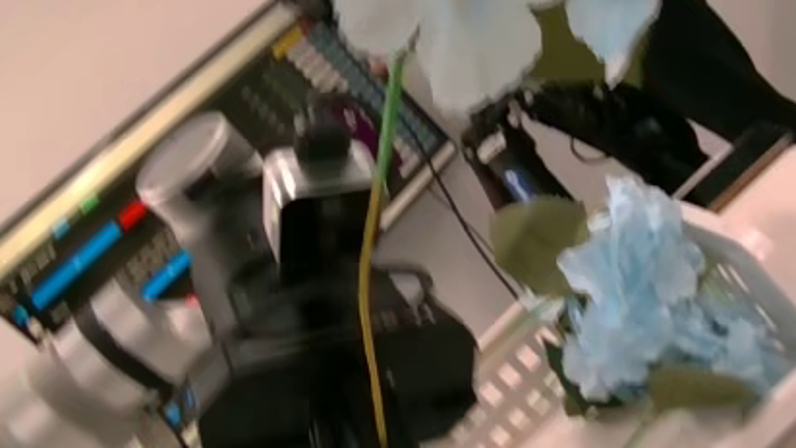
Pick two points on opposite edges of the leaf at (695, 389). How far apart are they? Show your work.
True size ~ 6.3 cm
Endpoints: (650, 389), (752, 389)
Size in pixels = 752 - 650 = 102 px
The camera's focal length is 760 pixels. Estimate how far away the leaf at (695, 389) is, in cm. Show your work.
Depth = focal length * true size / size in pixels = 760 * 6.3 / 102 = 46.9 cm
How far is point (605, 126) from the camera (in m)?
1.017
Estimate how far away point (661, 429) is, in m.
0.600
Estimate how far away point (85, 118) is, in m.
2.077
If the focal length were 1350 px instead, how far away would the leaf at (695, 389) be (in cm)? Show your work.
Depth = focal length * true size / size in pixels = 1350 * 6.3 / 102 = 83.4 cm
